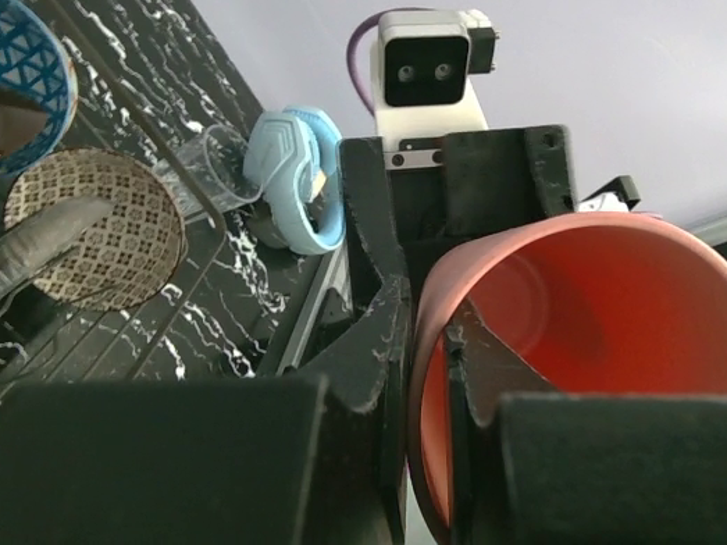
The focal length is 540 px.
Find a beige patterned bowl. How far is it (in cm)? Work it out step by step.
Location: (127, 256)
Opposite edges: (58, 152), (136, 304)
Size in pixels = sqrt((136 - 58)^2 + (304 - 152)^2) = 171 px
Actual size ≈ 11.6 cm
Distance from the camera = focal length * actual size / size in pixels = 540 * 11.6 / 171 = 36.6 cm
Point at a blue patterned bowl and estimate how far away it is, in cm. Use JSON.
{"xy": [32, 66], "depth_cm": 33.9}
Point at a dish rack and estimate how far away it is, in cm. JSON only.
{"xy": [32, 349], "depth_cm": 38.0}
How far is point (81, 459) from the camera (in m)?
0.031
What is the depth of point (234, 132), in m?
0.722
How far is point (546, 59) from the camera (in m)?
0.832
